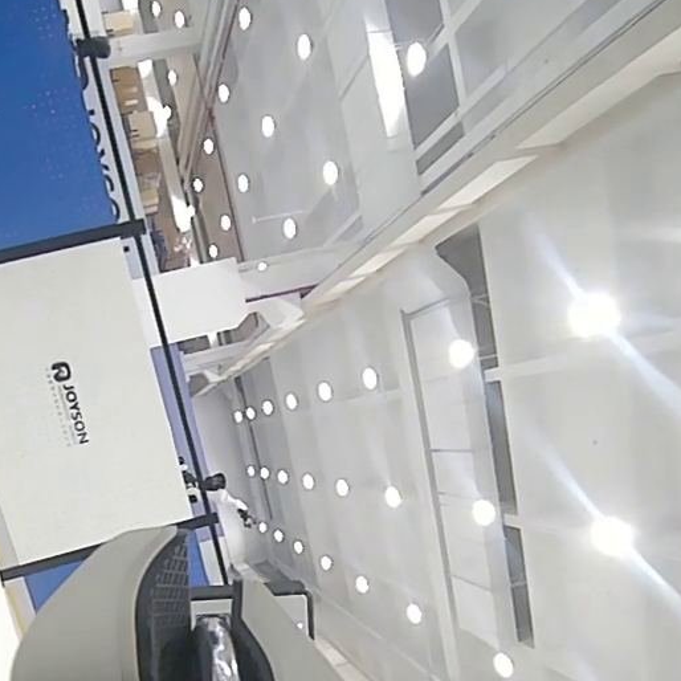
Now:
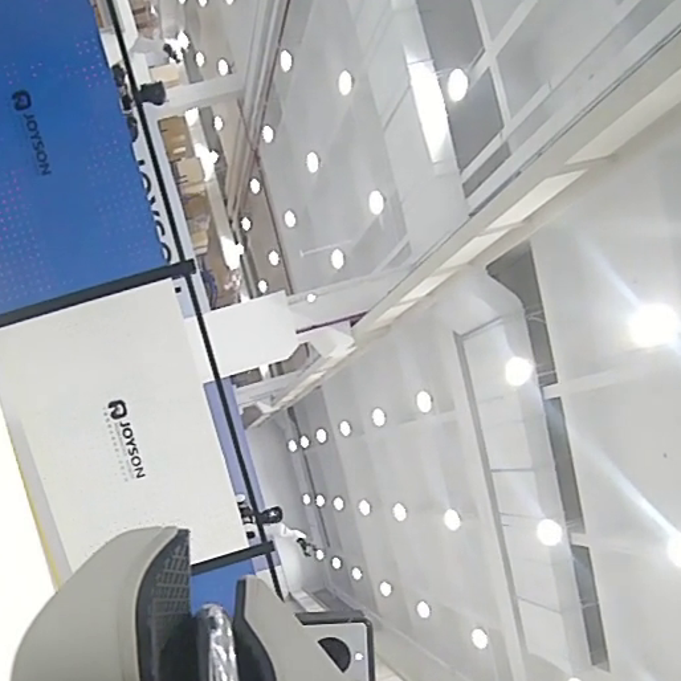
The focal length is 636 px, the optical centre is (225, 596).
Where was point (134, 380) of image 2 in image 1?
[79, 342]
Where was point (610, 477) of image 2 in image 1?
[544, 460]
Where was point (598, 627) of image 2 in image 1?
[525, 605]
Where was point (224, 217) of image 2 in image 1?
[176, 177]
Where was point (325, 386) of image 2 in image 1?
[273, 357]
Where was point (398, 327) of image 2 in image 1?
[347, 302]
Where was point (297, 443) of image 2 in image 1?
[243, 414]
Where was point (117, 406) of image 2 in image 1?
[60, 368]
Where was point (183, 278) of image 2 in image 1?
[132, 238]
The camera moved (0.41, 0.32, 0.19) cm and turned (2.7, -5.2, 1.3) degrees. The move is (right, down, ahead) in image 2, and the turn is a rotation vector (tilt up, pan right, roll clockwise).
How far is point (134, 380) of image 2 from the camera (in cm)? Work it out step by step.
Match in image 1: (79, 342)
Lens distortion: small
With the camera's turn undone = (79, 342) rotated by (-2.7, 5.2, -1.3) degrees = (135, 383)
Shift in y = 383 − 380 = 3 px, too small to triangulate
Estimated depth ≈ 321.4 cm
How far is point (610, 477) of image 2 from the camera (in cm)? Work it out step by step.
Match in image 1: (544, 460)
Lens distortion: too large to triangulate
Estimated depth ≈ 445.4 cm
